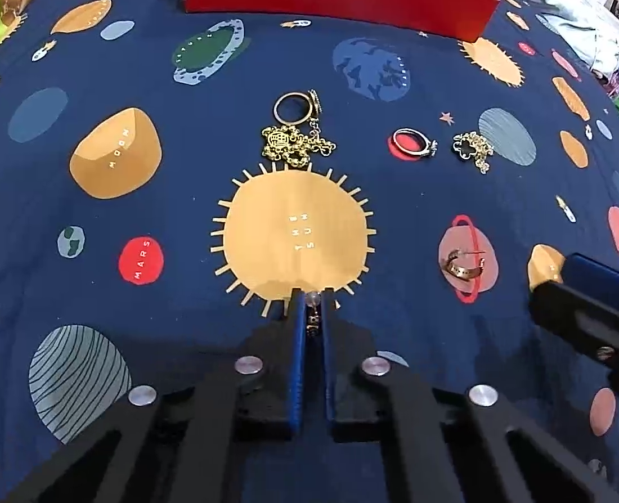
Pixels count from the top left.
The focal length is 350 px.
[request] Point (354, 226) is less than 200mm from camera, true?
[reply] yes
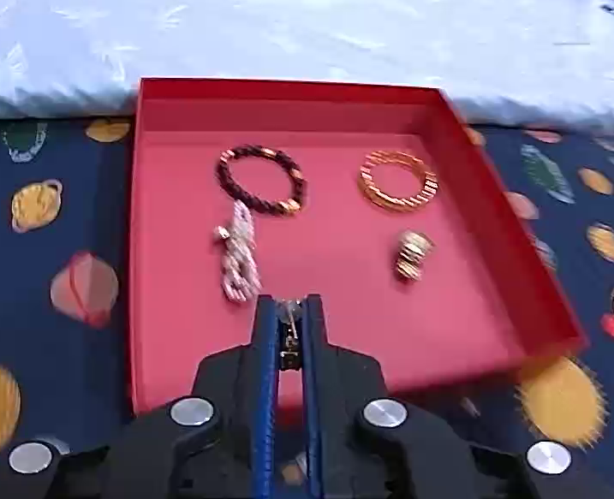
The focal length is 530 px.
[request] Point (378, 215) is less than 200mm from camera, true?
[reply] no
